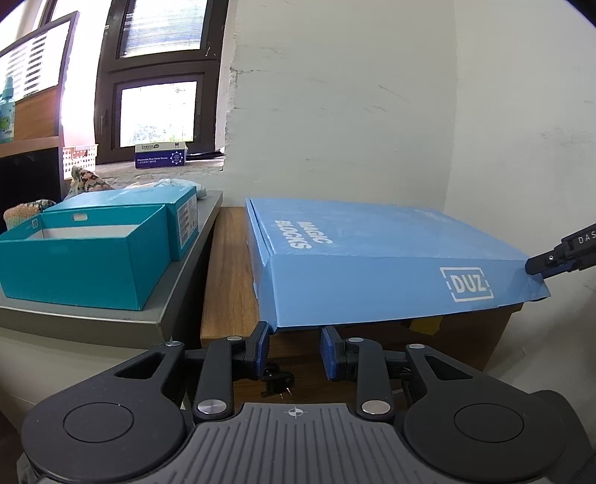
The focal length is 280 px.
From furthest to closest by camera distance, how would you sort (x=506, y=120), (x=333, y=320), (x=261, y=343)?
(x=506, y=120) > (x=333, y=320) > (x=261, y=343)

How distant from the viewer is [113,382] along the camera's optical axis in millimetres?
61

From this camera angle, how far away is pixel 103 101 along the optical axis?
3.727ft

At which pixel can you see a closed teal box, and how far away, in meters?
[179,220], 0.230 meters

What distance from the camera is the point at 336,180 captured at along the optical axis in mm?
612

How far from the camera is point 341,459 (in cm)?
4.4

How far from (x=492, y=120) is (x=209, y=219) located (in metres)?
0.642

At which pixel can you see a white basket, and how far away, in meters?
[80,156], 0.544 meters

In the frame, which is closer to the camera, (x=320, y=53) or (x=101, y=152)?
(x=320, y=53)

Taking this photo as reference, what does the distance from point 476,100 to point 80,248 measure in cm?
78.1

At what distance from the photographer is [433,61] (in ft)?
1.682

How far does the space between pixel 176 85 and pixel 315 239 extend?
1481mm

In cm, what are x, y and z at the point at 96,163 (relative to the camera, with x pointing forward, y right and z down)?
(126.4, -118.2, -56.7)

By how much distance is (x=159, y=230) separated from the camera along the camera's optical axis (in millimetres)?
199

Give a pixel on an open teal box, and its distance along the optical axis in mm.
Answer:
(78, 261), 140 mm

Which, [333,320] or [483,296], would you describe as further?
[483,296]

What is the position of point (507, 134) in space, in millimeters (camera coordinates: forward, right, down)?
(437, 468, -275)

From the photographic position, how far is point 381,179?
0.625 meters

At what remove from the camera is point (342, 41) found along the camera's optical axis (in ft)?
1.575

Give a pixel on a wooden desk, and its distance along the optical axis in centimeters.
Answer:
(227, 283), 26.7 centimeters

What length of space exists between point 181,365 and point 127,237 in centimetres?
9.7

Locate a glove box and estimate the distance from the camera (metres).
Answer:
(161, 155), 0.570 metres
